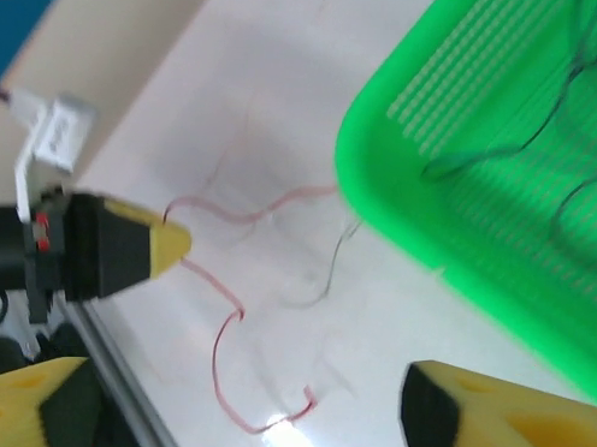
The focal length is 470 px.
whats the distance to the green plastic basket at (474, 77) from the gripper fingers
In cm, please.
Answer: Approximately 30.7 cm.
